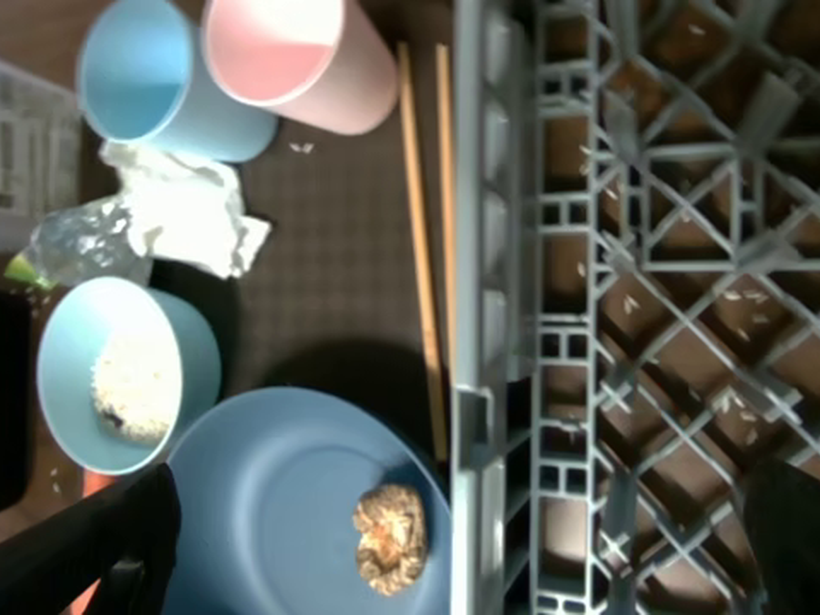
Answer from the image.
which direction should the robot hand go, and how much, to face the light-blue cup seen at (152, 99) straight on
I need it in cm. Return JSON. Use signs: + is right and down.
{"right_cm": -17.9, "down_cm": -4.7}
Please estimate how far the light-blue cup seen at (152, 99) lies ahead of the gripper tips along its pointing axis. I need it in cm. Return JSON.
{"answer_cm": 25.9}
